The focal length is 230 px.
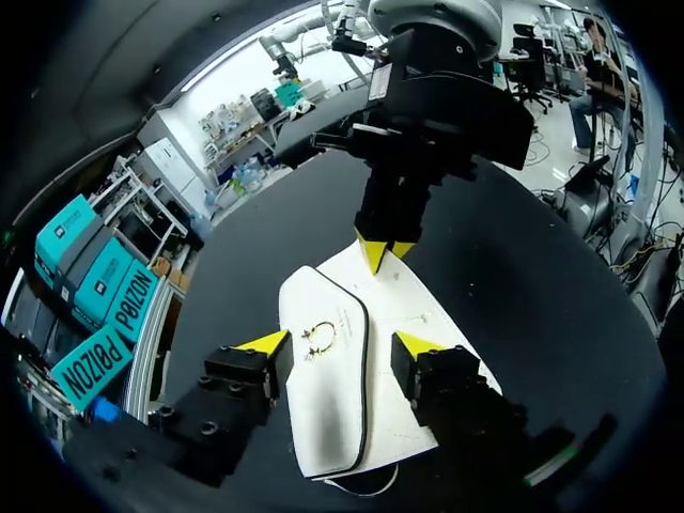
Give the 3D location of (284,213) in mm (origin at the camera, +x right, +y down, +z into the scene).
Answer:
(-121, -89, 469)

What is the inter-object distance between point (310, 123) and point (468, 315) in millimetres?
1271

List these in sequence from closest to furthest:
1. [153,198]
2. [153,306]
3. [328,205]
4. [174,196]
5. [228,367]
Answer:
[228,367], [328,205], [153,306], [153,198], [174,196]

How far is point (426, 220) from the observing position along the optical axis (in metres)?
0.270

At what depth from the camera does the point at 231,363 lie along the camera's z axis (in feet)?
0.242

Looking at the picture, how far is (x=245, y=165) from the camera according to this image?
3.614 metres

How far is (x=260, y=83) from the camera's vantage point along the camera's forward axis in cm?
353.3

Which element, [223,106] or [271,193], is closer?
[271,193]

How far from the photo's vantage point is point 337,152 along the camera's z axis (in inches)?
22.67

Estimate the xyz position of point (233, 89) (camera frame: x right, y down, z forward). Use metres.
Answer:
(-2.327, -3.562, 3.488)

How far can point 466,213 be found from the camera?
245 mm

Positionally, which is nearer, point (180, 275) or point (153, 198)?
point (180, 275)

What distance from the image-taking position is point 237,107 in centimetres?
377.4

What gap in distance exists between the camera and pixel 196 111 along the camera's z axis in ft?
11.636

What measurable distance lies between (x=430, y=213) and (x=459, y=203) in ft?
0.138

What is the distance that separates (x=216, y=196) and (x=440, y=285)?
457.3 cm

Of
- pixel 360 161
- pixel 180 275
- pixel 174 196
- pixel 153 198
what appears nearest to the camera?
pixel 360 161

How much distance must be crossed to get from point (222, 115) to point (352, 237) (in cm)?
534.2

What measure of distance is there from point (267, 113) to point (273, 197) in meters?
4.349

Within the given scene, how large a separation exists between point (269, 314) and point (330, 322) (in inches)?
5.50

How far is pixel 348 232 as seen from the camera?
1.069 feet

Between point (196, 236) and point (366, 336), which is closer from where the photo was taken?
point (366, 336)

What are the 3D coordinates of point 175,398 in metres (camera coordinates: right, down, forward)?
(-0.295, 0.256, 0.258)
